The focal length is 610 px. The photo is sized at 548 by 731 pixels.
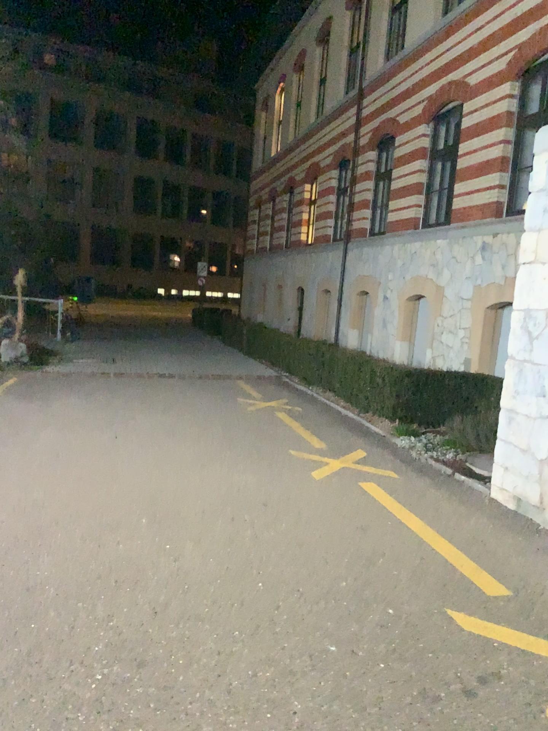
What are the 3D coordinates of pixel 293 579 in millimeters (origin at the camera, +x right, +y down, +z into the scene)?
(118, 1245, 3408)

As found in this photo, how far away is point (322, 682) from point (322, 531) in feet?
5.48

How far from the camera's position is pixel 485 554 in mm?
3910

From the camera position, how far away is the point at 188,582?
10.9 feet

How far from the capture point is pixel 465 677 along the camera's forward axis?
2584 mm

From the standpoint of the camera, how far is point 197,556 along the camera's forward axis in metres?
3.65

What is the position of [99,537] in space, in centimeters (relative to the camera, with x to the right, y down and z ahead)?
(-110, 114, 385)

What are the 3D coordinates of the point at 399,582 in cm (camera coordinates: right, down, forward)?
(72, 127, 343)

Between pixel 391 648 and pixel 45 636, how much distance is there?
5.12 feet

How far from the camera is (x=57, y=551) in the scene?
3.62 m

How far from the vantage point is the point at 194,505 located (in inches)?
179

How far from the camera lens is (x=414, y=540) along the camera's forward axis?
409 centimetres

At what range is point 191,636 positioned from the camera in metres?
2.80

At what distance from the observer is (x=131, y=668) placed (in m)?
2.55
